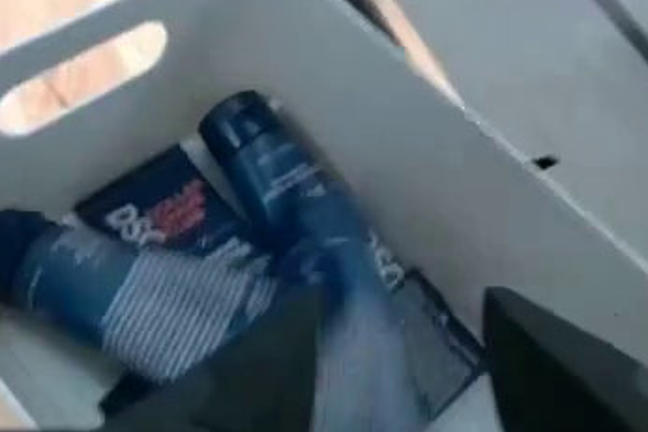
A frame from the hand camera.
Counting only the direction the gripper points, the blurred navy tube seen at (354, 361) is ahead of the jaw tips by 2.2 inches.
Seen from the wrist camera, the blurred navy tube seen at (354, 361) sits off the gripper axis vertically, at 2.0 inches down.
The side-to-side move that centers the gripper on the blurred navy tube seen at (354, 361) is 0.3 inches to the left.
